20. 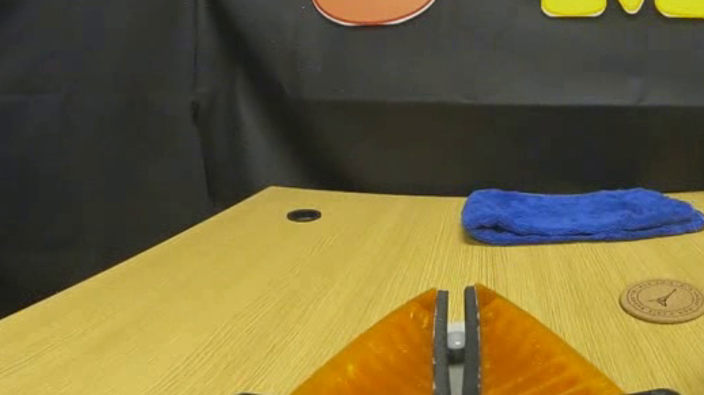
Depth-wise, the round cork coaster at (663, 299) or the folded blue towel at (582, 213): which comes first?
round cork coaster

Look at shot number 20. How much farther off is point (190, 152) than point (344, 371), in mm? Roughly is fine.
801

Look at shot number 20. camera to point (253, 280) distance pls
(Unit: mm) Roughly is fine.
469

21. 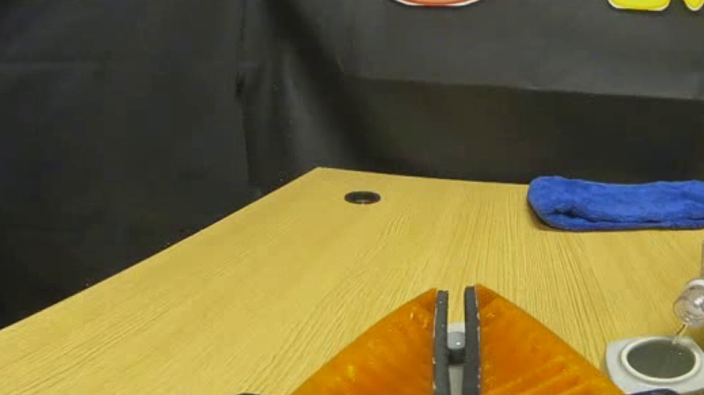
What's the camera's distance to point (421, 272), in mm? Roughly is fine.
424

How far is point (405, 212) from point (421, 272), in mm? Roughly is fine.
184

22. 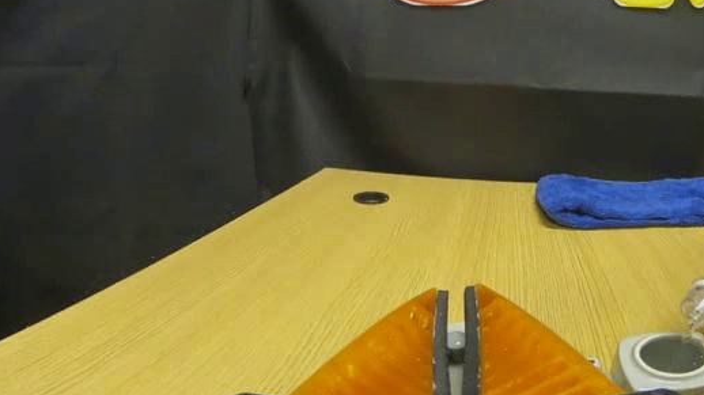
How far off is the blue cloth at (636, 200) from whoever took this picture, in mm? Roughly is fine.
511

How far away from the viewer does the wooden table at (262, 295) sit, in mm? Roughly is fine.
380

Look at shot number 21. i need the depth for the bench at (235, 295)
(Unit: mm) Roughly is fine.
373

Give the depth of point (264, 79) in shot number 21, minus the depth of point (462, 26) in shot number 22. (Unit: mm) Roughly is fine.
185

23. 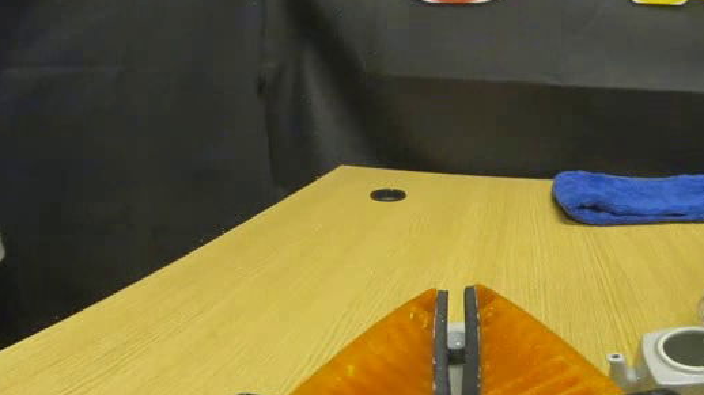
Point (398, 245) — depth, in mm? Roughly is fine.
484

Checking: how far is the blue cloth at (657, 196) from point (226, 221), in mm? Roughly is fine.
791

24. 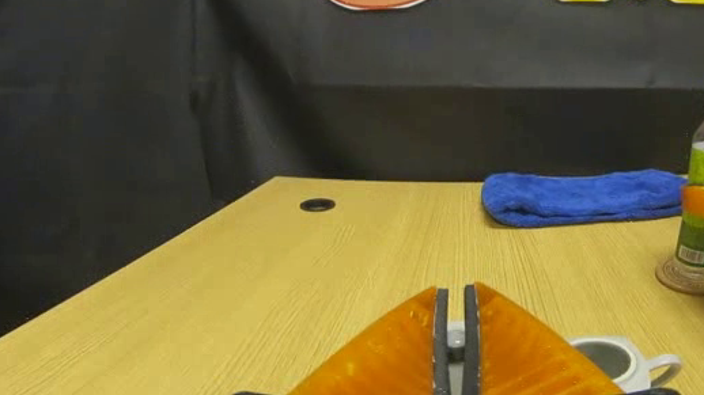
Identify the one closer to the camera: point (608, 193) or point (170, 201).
point (608, 193)

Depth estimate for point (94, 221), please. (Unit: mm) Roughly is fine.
719

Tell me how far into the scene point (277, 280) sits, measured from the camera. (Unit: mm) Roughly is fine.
430

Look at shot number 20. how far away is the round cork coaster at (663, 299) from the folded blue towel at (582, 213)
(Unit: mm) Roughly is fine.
232

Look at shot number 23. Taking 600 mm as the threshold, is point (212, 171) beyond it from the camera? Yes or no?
yes

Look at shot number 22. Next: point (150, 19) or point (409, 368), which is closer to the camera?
point (409, 368)

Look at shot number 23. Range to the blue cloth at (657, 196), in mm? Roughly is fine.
498

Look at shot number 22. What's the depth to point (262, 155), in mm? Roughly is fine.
920

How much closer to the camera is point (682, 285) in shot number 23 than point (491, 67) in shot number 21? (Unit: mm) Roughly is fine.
353

